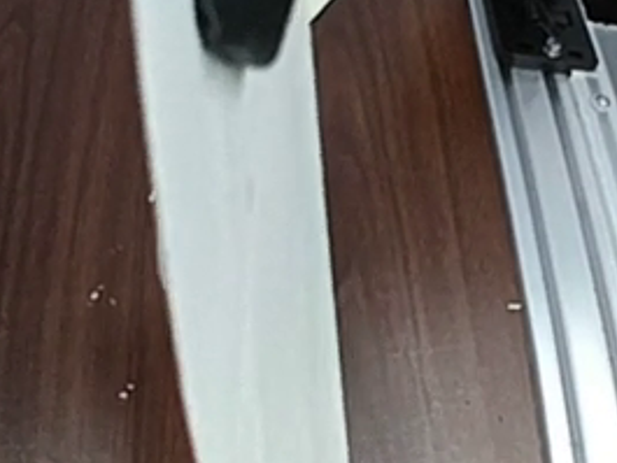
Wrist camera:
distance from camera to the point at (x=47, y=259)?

Approximately 13.7 in.

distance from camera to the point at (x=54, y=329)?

Approximately 13.0 in.

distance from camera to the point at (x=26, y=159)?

Approximately 14.8 in.

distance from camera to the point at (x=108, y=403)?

Approximately 12.5 in.

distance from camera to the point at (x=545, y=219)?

Approximately 15.9 in.

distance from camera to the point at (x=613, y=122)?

Approximately 17.8 in.

